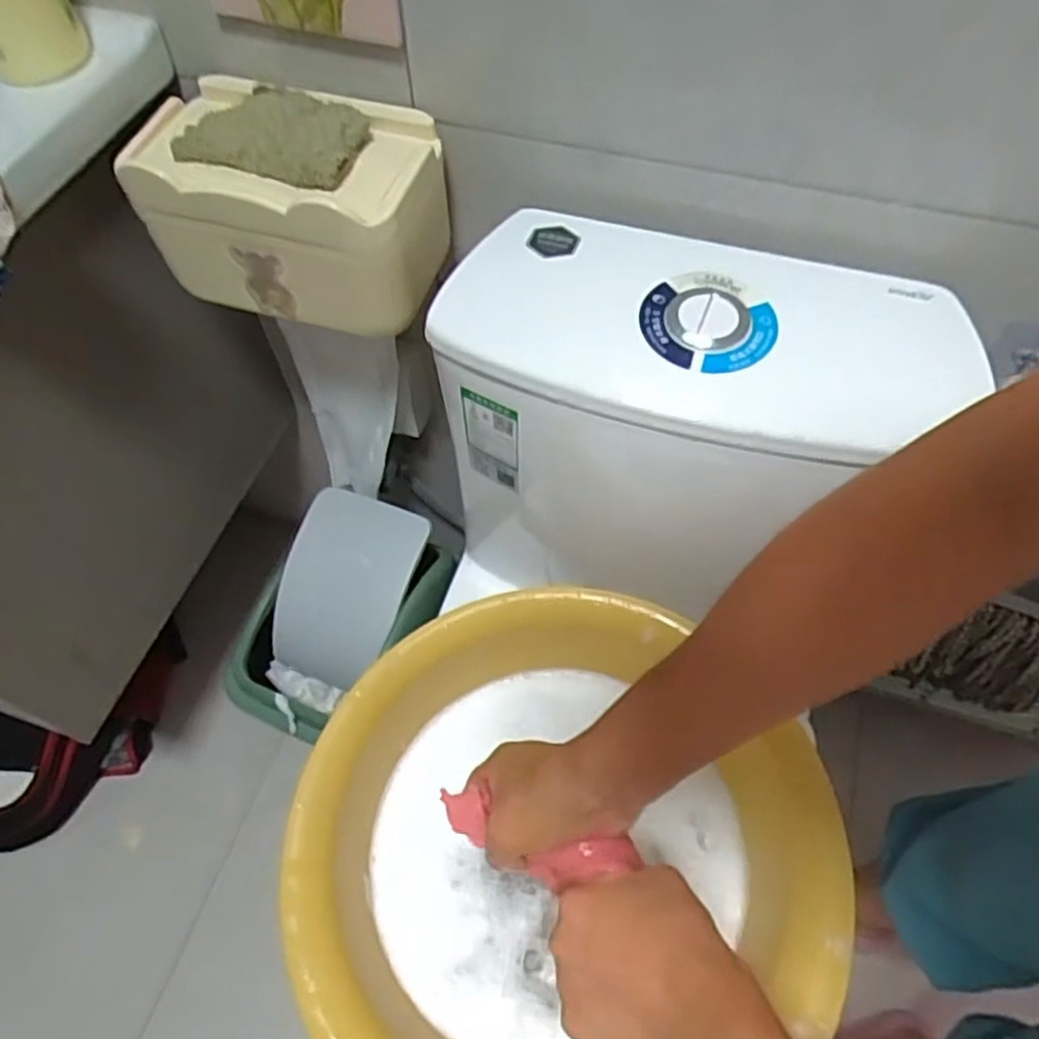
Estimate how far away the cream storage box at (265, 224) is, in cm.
56.5
